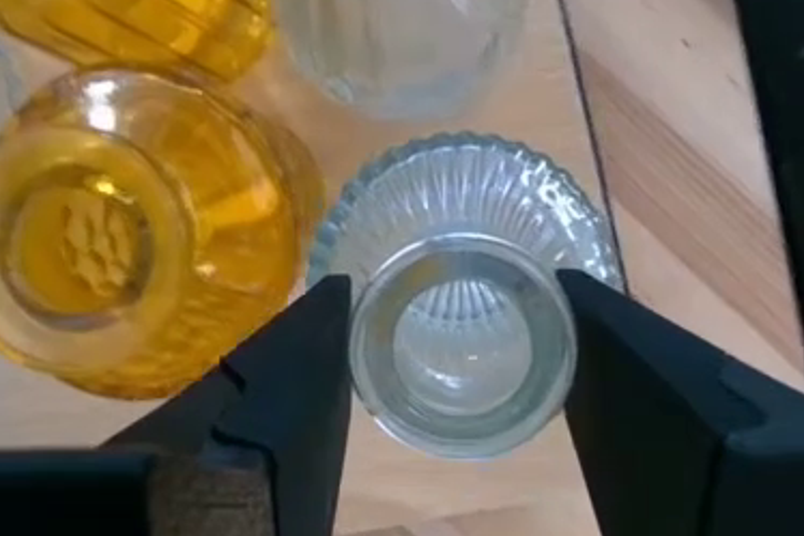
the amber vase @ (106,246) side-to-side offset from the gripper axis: 0.061 m to the left
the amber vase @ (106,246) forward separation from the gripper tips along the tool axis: 0.018 m
